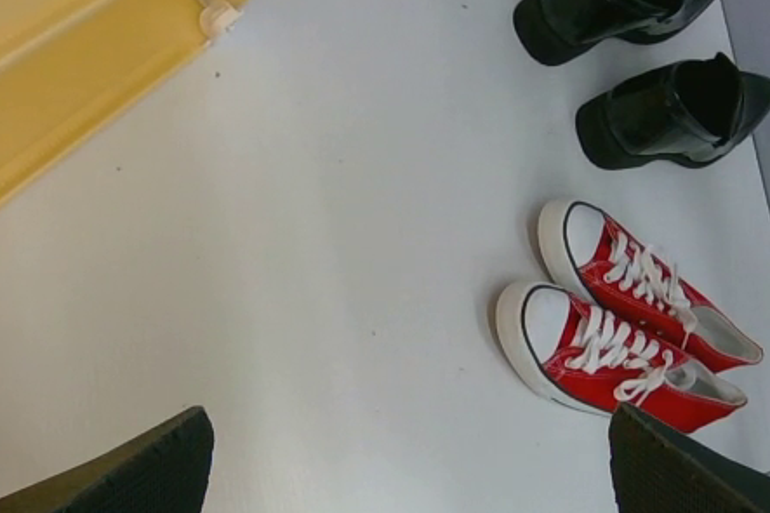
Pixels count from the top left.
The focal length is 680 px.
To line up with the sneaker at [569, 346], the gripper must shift right.
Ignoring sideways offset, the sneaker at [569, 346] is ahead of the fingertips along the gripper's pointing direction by 27.1 cm.
